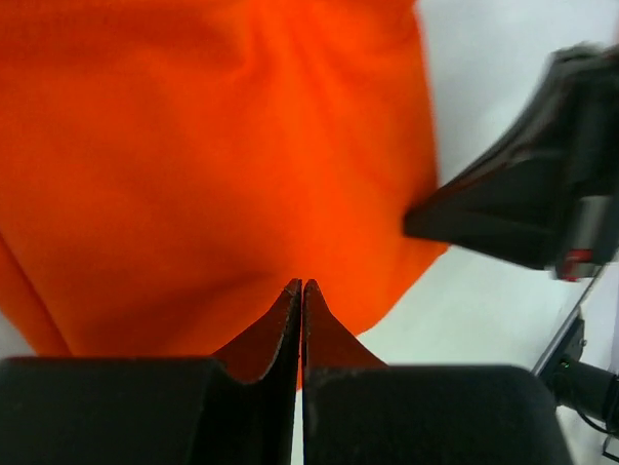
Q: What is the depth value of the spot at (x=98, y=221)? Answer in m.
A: It's about 0.138 metres away.
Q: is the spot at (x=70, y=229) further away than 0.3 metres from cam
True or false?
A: False.
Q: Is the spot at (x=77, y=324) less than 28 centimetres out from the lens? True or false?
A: True.
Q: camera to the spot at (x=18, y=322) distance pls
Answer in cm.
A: 12.7 centimetres.
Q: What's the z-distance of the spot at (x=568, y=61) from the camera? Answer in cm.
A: Its depth is about 18.0 centimetres.
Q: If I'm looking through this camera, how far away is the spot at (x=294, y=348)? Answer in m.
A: Close to 0.090 metres.
